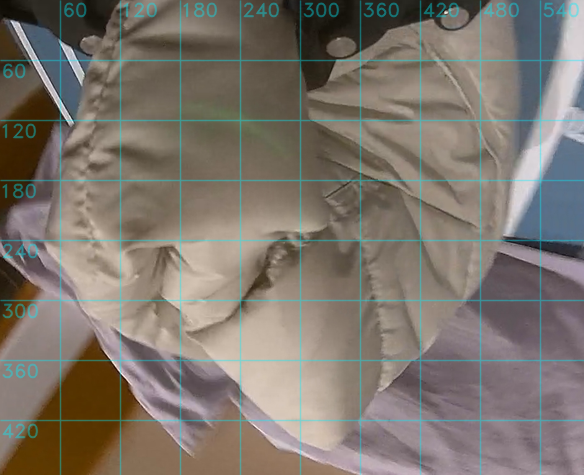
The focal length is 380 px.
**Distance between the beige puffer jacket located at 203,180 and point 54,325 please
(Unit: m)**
My estimate is 0.77m.

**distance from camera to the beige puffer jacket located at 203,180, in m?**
Roughly 0.07m.

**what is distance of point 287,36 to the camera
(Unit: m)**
It's about 0.08m away.

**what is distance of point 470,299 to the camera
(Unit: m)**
It's about 0.41m away.

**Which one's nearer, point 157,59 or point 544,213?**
Point 157,59 is closest.

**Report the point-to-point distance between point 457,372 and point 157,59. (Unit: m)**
They're about 0.43m apart.

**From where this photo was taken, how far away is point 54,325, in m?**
About 0.65m from the camera.

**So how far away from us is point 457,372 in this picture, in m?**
Approximately 0.39m.

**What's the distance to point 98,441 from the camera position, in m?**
About 0.51m from the camera.

